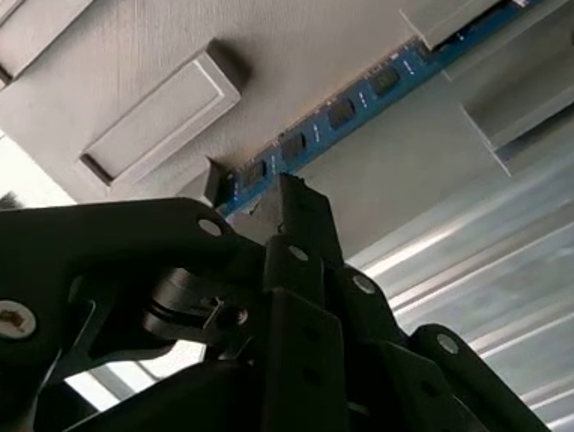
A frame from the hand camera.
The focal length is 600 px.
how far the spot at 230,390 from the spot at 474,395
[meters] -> approx. 0.053 m
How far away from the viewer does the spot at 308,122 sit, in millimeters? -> approx. 190 mm
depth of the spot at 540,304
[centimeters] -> approx. 23.7 cm
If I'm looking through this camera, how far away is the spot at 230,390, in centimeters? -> approx. 8.5 cm
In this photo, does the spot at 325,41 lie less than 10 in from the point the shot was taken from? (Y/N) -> Y
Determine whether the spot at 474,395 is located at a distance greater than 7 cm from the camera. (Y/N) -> Y
